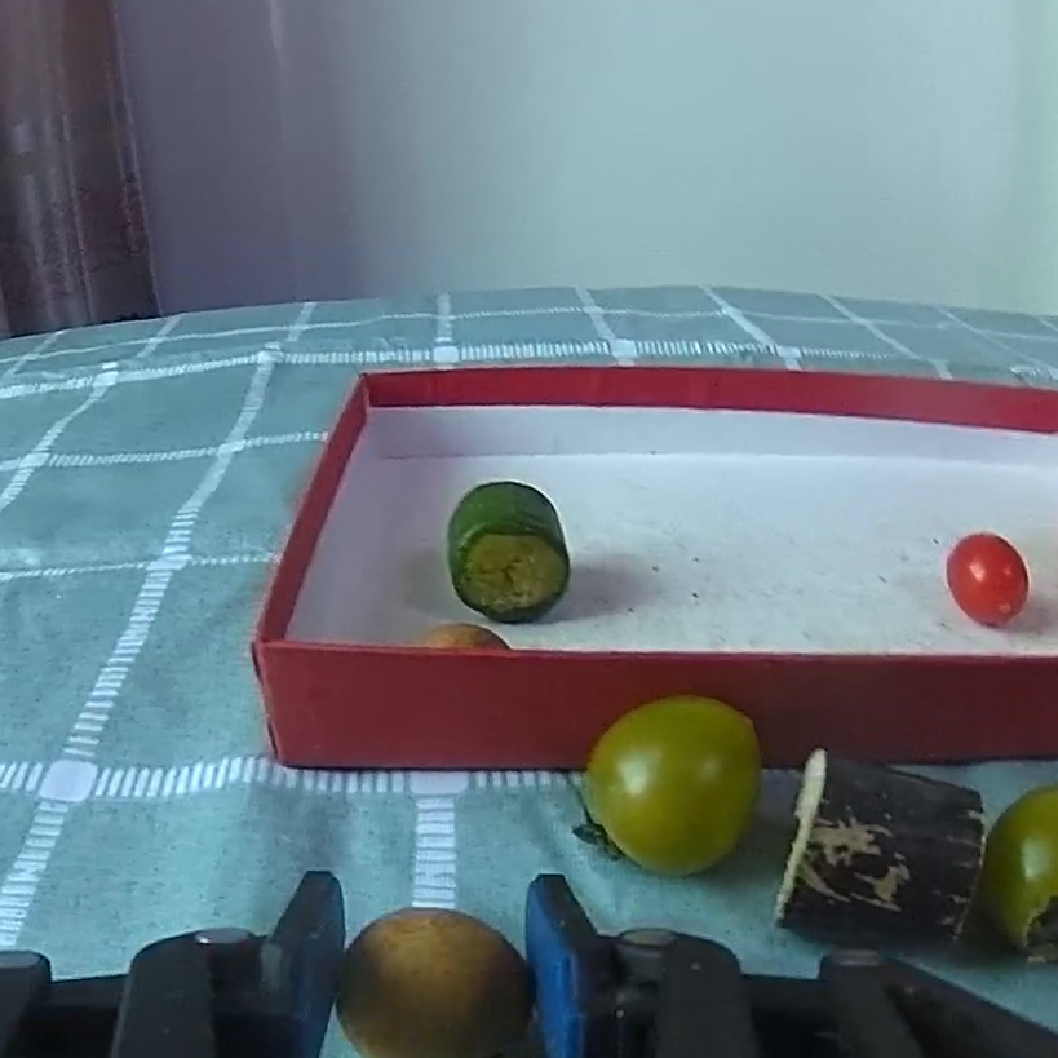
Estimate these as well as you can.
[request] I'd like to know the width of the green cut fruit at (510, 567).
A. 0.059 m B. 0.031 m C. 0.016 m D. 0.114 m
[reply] B
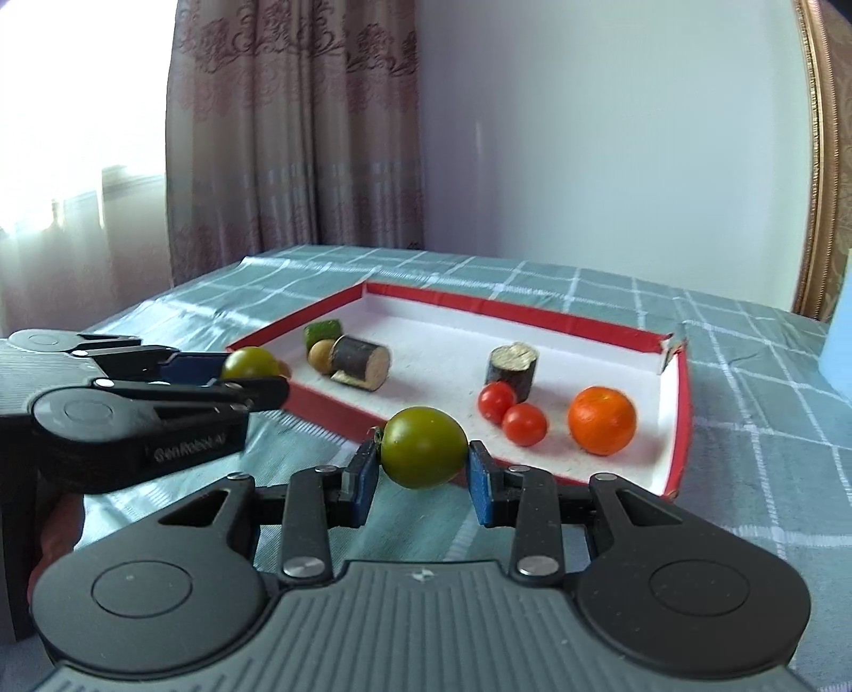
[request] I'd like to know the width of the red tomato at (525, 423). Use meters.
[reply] 0.026 m
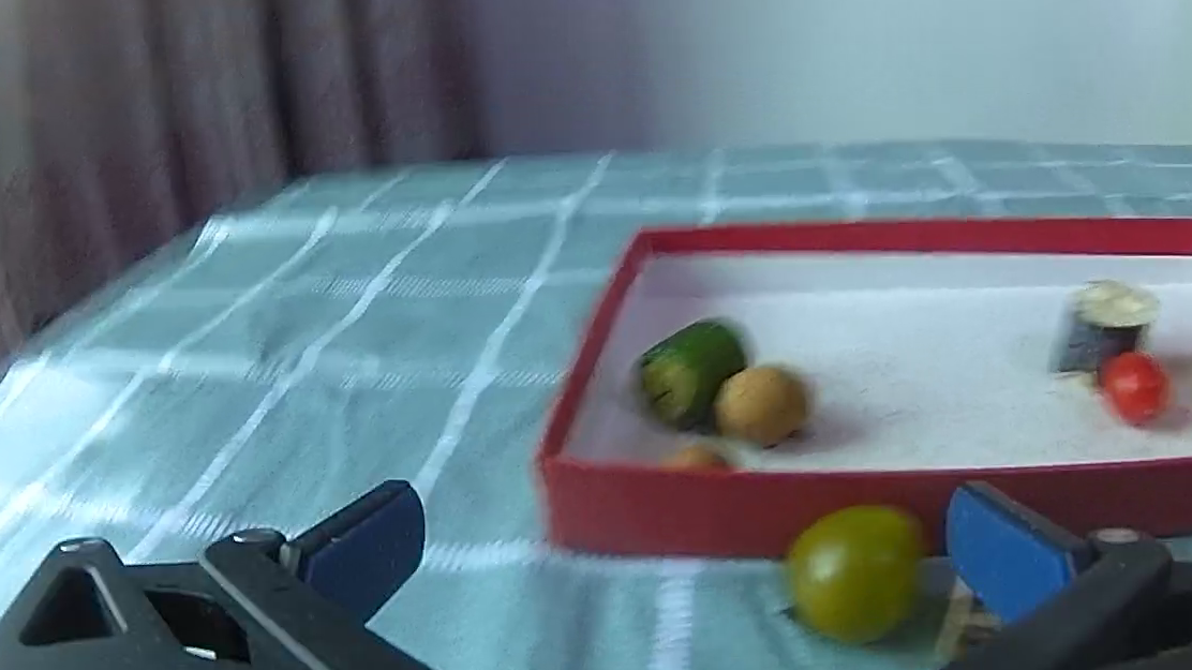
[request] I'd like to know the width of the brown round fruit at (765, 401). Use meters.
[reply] 0.031 m
